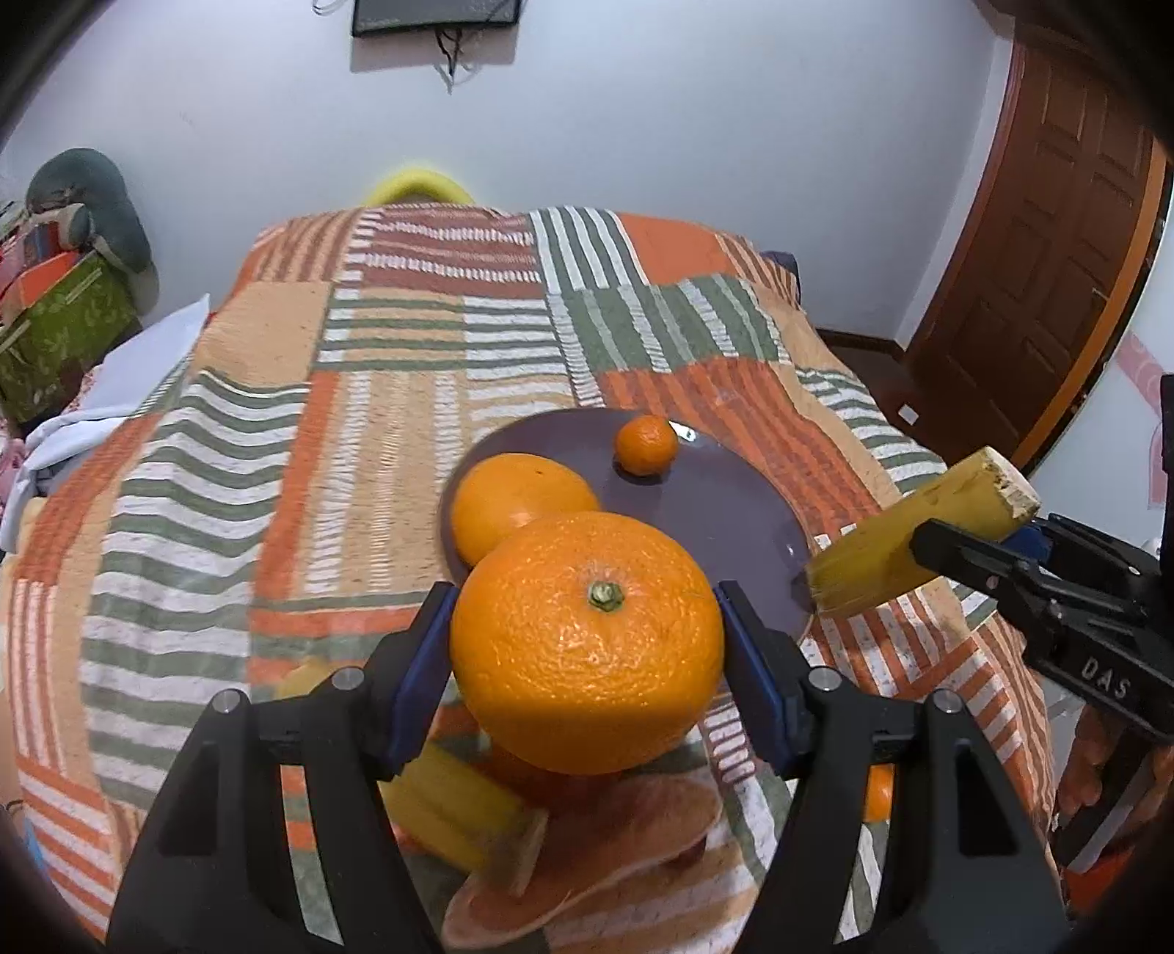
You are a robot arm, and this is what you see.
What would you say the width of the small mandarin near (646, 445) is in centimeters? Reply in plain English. 3.8 cm, roughly.
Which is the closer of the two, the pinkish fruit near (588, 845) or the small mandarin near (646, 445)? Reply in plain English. That's the pinkish fruit.
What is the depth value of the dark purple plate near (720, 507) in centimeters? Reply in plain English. Roughly 25.2 cm from the viewpoint.
